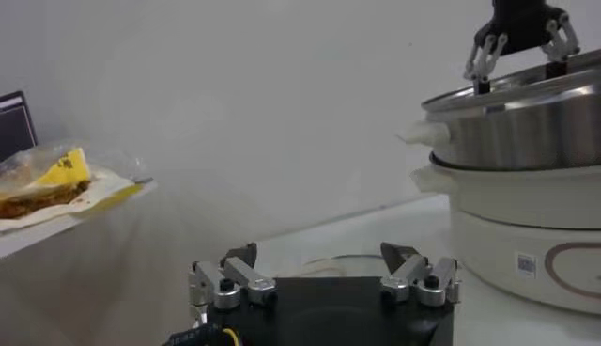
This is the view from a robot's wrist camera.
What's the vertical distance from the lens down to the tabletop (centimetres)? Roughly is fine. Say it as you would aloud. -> Twenty-five centimetres
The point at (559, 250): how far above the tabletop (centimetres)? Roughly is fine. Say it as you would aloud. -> Seven centimetres
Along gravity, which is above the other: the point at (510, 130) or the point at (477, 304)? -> The point at (510, 130)
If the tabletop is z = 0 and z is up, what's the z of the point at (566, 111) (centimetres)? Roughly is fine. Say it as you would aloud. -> Nineteen centimetres
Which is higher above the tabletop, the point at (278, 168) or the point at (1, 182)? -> The point at (1, 182)
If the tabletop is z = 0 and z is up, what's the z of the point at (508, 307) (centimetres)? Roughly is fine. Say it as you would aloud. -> Zero centimetres
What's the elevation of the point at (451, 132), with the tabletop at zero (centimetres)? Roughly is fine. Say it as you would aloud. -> Nineteen centimetres
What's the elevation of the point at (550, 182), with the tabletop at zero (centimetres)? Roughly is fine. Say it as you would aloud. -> Fourteen centimetres
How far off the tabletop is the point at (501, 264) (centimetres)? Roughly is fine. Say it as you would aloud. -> Four centimetres
